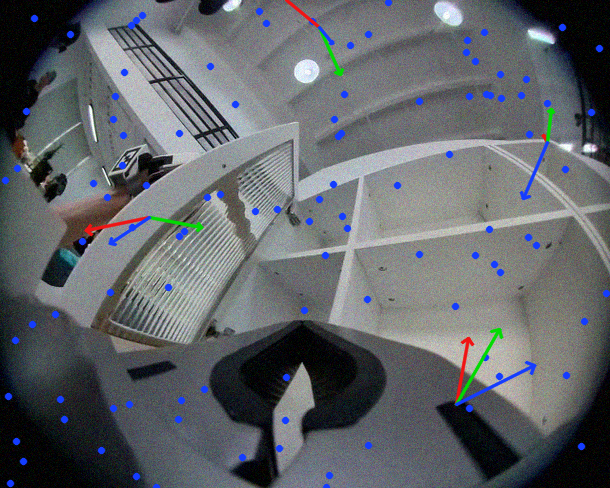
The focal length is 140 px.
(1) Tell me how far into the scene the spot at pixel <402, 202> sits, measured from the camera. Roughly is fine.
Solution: 16 inches.
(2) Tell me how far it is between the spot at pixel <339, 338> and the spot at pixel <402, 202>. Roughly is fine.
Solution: 20 inches.
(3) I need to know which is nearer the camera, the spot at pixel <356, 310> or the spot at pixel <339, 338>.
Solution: The spot at pixel <339, 338>.
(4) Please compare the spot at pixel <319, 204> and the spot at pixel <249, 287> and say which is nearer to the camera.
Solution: The spot at pixel <249, 287>.
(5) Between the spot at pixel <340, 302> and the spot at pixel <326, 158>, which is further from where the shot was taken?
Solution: The spot at pixel <326, 158>.
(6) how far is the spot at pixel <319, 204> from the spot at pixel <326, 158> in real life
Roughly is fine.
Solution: 133 inches.
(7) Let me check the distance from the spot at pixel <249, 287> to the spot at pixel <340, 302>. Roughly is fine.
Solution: 11 inches.
